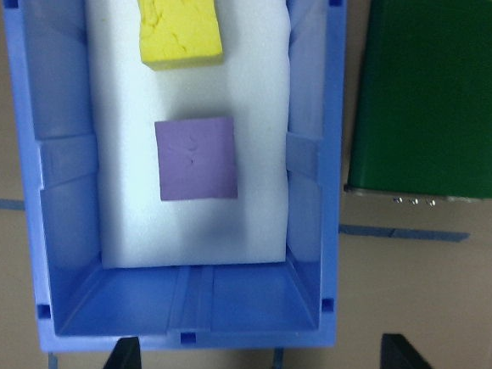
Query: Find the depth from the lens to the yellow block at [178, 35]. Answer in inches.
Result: 11.1 in
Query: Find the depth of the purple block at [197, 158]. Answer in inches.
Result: 11.7 in
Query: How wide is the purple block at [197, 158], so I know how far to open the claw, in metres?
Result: 0.058 m
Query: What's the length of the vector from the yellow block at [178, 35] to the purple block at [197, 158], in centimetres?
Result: 8.8 cm
